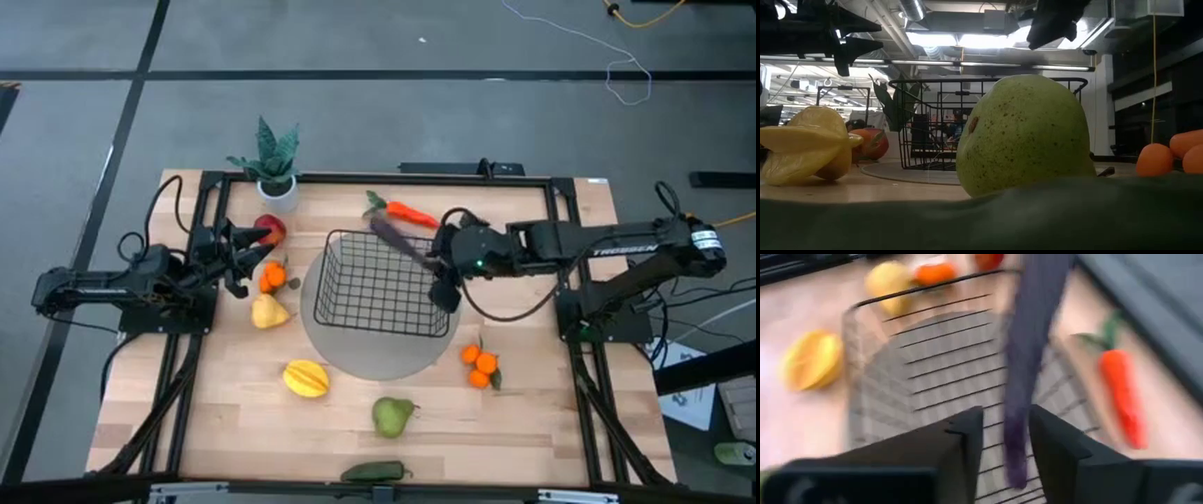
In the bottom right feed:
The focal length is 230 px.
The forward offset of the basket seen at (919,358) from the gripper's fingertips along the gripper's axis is 11.0 in.
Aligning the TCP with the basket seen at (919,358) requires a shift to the left.
